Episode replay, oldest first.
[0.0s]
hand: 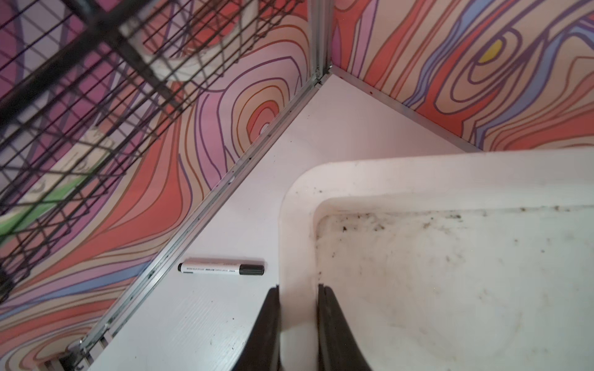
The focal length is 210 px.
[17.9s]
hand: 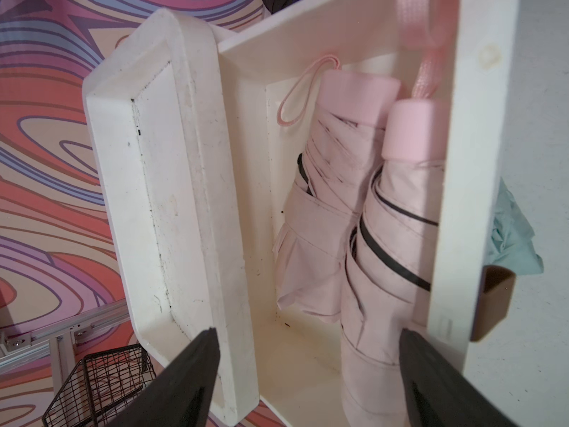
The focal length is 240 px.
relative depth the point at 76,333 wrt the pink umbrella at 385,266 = 41.4 cm.
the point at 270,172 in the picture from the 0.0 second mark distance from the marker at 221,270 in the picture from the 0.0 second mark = 17.6 cm.
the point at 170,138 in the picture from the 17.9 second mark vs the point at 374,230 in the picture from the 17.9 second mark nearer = The point at 374,230 in the picture from the 17.9 second mark.
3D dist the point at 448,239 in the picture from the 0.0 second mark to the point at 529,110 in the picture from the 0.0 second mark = 34.5 cm.
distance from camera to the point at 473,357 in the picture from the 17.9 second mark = 26.8 cm.
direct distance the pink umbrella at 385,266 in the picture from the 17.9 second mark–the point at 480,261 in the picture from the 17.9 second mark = 4.0 cm.
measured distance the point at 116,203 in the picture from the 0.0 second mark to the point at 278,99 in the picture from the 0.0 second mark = 33.4 cm.
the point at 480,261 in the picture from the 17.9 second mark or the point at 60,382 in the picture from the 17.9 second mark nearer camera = The point at 480,261 in the picture from the 17.9 second mark.
